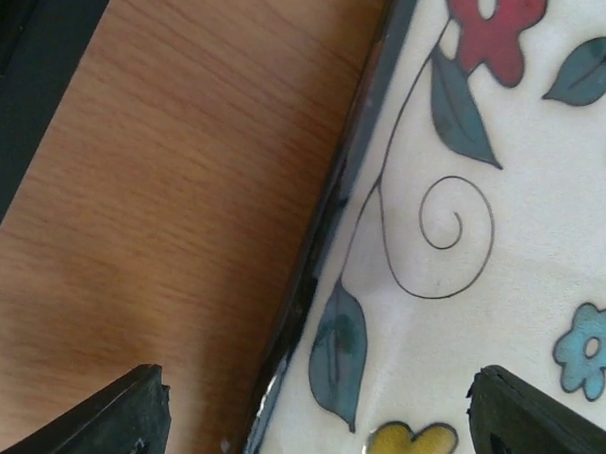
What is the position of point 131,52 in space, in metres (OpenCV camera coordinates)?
(-0.038, -0.039, 0.095)

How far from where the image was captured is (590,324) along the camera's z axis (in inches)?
5.74

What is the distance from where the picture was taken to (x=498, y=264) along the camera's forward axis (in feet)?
0.416

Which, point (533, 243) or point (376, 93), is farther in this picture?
point (533, 243)

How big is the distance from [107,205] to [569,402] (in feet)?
0.535

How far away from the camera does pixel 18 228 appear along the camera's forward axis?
0.300 feet

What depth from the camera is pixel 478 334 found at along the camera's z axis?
12.7cm

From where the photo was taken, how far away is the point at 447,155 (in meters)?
0.113

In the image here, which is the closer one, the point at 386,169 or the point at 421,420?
the point at 386,169

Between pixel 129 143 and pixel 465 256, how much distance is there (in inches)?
3.70

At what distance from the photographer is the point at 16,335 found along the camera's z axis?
93 millimetres

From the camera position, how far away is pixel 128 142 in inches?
3.82

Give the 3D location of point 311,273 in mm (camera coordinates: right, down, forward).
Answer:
(2, 10, 92)

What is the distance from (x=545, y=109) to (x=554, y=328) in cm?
7.2

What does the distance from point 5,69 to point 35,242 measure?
0.036m

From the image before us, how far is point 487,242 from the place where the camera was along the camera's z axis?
124mm

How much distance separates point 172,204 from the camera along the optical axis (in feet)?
0.335

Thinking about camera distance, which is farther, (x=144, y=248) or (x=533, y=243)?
(x=533, y=243)

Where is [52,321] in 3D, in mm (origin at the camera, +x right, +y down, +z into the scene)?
(-56, 21, 95)

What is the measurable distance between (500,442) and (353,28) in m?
0.103
